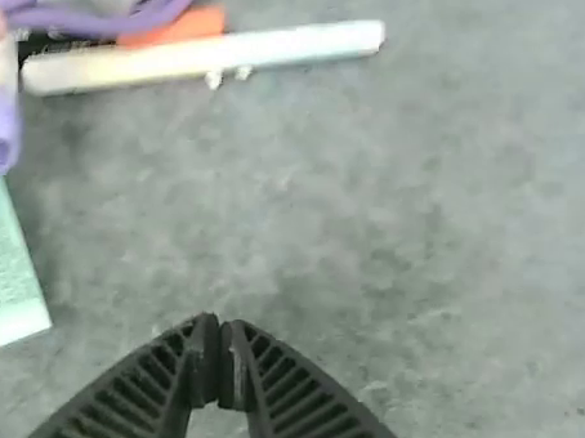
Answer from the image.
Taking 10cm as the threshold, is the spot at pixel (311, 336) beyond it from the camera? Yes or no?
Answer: Yes.
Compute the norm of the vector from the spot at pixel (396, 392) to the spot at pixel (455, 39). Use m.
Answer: 0.172m.
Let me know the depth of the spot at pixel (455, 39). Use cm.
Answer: 28.8cm.
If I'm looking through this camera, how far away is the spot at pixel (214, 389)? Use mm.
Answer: 124mm.
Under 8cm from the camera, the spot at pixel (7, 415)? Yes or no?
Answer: No.
